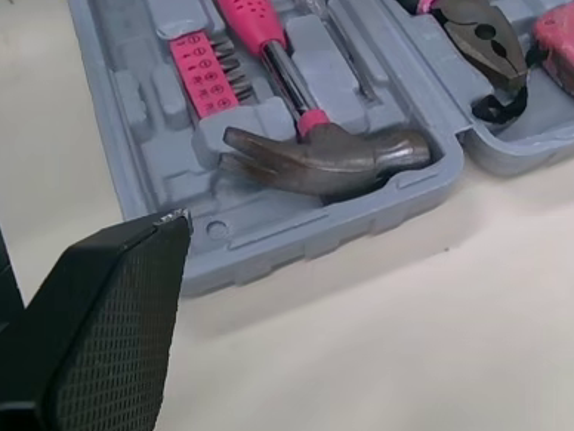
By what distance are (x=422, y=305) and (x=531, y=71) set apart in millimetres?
122

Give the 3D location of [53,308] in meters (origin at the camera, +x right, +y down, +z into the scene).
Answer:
(-0.026, 0.010, 0.069)

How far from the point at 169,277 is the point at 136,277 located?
0.54 inches

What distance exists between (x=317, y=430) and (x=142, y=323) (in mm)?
111

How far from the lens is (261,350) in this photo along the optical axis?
0.629 ft

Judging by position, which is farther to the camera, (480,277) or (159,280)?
(480,277)

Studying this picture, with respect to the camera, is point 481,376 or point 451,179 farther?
point 451,179

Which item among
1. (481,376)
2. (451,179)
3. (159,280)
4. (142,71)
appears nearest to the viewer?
(159,280)

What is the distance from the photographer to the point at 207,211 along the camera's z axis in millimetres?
216

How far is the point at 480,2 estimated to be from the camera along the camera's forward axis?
0.250 metres

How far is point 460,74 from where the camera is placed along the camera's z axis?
9.11 inches

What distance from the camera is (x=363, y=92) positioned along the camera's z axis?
237 millimetres

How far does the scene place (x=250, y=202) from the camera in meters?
0.216

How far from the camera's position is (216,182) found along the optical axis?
0.723 ft

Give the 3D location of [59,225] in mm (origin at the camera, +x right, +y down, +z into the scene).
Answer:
(-83, 4, 221)

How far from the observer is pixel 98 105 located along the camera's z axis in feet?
0.761

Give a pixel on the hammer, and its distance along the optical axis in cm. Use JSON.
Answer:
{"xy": [327, 159], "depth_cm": 20.8}

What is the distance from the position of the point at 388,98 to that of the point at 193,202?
87 millimetres
